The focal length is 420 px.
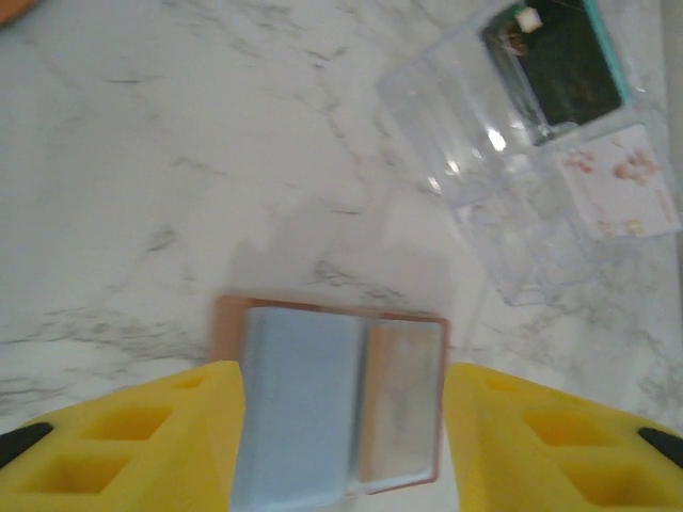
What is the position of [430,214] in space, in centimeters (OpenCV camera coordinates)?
(6.2, -2.7, 28.6)

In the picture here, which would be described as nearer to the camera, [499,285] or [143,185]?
[143,185]

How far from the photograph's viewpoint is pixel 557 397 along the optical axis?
74 mm

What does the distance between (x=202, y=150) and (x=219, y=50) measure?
53 mm

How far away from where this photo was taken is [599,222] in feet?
1.021

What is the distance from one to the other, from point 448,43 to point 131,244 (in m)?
0.264

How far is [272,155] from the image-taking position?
221mm

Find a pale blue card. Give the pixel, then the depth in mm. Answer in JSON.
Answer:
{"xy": [295, 405], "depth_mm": 200}

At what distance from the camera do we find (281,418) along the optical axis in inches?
7.71

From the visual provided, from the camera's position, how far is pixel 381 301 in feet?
0.842

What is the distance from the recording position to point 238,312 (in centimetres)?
19.8

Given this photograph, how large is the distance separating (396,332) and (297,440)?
0.082 meters

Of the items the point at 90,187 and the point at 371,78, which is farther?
the point at 371,78

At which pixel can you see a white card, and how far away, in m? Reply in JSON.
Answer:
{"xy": [624, 181], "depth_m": 0.282}

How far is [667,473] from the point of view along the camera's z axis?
0.054m

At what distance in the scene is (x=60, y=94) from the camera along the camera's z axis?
169 mm

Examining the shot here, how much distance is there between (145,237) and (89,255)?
0.076 ft

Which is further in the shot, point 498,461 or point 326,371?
point 326,371

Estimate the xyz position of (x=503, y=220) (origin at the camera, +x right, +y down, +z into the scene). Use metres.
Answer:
(0.130, -0.027, 0.333)
